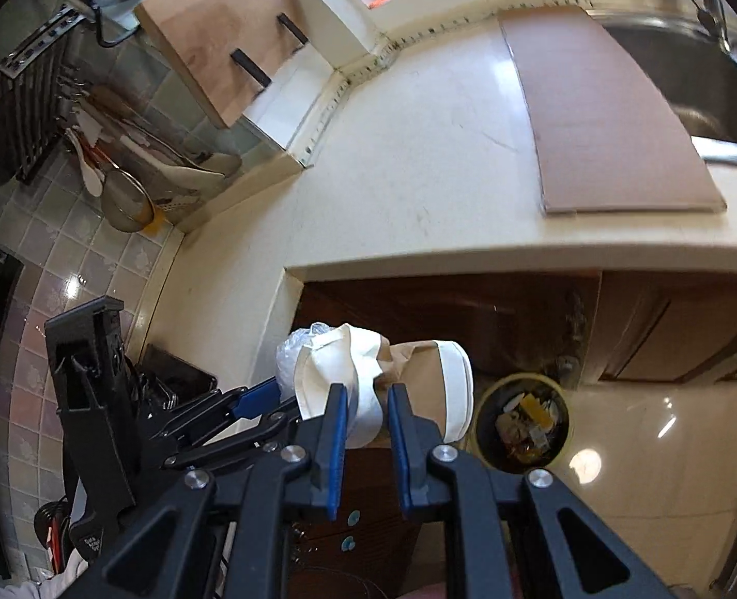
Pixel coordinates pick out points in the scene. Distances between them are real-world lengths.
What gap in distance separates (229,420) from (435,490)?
156 millimetres

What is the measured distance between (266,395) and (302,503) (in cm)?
13.7

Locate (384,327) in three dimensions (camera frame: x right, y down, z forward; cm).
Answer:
(2.9, 5.1, 57.3)

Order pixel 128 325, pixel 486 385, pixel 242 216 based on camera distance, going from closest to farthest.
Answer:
pixel 242 216
pixel 128 325
pixel 486 385

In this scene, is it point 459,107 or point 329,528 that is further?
point 329,528

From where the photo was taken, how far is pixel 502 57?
1.040 feet

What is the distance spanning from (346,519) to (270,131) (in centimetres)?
67.2

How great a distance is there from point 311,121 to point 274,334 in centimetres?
35.6

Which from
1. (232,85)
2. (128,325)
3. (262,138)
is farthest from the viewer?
(128,325)

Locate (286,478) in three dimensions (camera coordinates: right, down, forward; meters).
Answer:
(-0.020, 0.044, 0.067)

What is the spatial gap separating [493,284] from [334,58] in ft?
1.773

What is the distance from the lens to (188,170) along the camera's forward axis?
444mm

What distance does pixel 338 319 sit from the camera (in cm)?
47.4

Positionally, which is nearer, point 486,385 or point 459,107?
point 459,107

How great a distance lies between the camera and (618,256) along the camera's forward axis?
0.176m

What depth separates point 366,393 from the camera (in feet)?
0.385

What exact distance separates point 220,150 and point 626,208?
1.792 ft

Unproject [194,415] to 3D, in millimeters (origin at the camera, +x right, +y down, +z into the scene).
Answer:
(-108, 71, 165)

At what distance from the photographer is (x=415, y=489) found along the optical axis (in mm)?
68

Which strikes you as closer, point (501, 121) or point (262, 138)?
point (501, 121)

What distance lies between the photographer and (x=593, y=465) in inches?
23.63

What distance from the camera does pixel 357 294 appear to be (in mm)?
449

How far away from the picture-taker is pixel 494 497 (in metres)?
0.062
